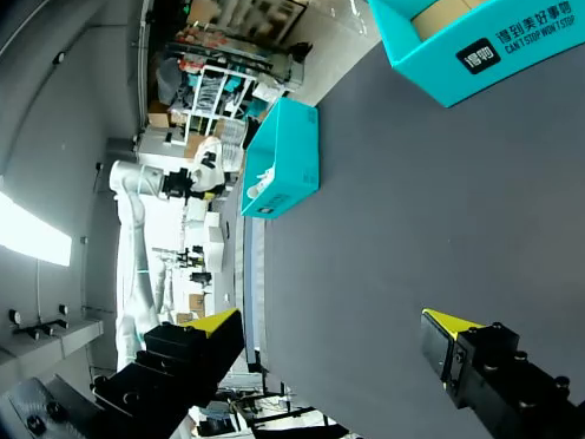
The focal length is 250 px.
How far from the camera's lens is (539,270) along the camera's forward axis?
18.0 centimetres

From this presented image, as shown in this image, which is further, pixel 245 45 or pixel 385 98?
pixel 245 45

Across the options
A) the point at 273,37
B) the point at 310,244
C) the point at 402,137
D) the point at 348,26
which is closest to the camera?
the point at 402,137

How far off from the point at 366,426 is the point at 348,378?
13.3 cm

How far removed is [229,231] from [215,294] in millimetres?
977

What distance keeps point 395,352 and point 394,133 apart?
1.395 feet

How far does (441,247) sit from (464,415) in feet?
0.936

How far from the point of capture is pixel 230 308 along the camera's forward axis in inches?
68.50

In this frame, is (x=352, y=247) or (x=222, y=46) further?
(x=222, y=46)

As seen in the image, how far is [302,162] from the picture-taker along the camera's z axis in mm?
692

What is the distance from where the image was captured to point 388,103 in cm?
46.9

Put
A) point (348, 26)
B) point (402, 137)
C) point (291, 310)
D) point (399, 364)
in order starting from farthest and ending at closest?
1. point (348, 26)
2. point (291, 310)
3. point (402, 137)
4. point (399, 364)

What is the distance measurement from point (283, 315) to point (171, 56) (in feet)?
11.442

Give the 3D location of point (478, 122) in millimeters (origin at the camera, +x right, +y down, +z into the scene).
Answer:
(275, -153, 277)

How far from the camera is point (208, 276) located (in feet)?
13.160

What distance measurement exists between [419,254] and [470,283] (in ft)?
0.349

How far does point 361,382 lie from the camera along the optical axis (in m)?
0.441

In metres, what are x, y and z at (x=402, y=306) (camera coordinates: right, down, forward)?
(0.188, 0.153, 0.382)

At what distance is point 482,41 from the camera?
0.595ft

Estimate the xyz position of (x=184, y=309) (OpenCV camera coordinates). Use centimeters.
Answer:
(-210.6, 167.0, 418.7)

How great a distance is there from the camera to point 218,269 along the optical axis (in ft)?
7.408

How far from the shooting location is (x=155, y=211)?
435.0cm

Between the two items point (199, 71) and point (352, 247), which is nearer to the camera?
point (352, 247)
